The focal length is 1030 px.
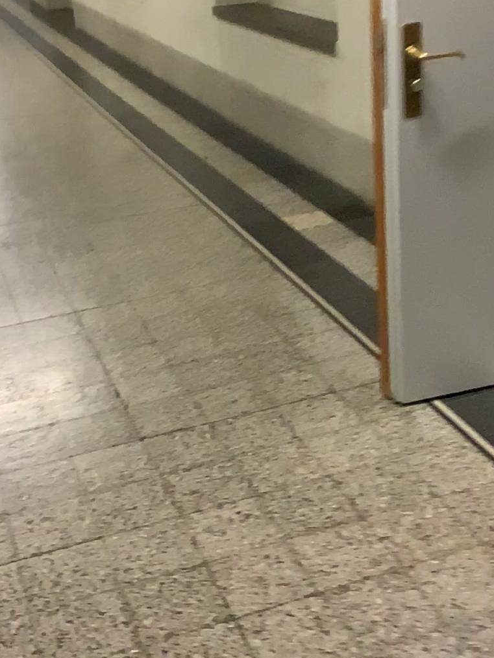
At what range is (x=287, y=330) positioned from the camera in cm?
344

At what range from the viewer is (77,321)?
3.64 metres

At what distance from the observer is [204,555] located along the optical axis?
7.89 feet

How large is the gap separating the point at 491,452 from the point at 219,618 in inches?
34.9

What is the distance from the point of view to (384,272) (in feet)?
9.09

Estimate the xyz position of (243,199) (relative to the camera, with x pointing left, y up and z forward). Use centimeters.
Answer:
(2, 60, 476)

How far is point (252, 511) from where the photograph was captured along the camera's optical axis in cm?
255

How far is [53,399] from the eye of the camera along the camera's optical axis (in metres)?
3.12

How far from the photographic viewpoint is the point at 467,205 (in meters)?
2.76

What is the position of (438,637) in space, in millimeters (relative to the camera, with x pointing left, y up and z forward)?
(-381, -615, 2108)

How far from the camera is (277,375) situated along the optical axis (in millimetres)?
3162

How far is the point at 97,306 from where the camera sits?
3745 millimetres

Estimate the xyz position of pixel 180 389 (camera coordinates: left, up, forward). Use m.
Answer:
(0.20, -0.18, 3.13)
